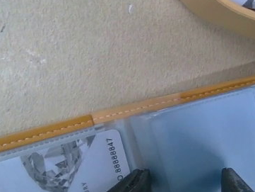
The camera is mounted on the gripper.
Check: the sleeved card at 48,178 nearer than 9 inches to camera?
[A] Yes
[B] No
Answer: A
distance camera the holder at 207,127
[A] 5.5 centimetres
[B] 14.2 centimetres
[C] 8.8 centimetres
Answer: B
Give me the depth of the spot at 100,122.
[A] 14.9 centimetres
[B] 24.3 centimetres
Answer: A
